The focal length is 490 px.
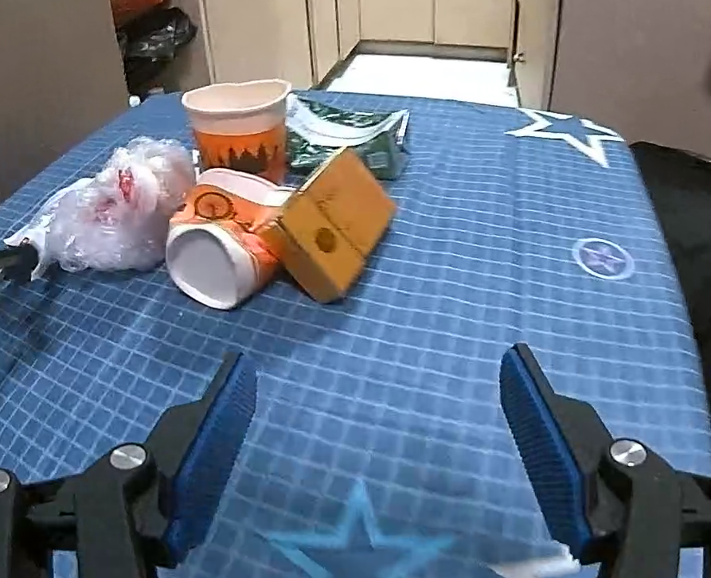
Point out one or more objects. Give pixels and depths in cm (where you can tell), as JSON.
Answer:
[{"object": "bag", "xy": [121, 209], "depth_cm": 26.9}, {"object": "box", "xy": [336, 225], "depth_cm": 27.2}, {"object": "upright cup", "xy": [240, 130], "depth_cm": 29.6}, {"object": "dark green wrapper", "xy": [352, 138]}, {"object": "tipped cup", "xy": [224, 249], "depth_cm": 24.9}]

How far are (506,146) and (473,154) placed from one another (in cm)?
3.5

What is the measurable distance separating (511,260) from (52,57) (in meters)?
0.672

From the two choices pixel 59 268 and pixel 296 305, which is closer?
pixel 296 305

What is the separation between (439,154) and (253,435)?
28.3 centimetres

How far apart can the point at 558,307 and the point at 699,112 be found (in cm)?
94.7

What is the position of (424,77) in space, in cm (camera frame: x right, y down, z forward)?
(31.3, -96.3, 207.1)

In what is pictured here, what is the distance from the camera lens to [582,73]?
0.868m

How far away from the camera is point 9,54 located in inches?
18.54

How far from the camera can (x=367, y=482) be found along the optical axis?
19.4 centimetres

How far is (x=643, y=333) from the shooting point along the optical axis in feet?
0.783

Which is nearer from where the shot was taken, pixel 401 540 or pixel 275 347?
pixel 401 540

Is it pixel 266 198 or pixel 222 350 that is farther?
pixel 266 198

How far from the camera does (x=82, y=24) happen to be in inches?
22.77

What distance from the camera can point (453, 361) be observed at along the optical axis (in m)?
0.239

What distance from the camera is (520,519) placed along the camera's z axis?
0.573 ft

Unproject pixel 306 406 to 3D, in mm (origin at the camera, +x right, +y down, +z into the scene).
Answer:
(-23, 55, 225)

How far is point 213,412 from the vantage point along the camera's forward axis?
9.6 centimetres
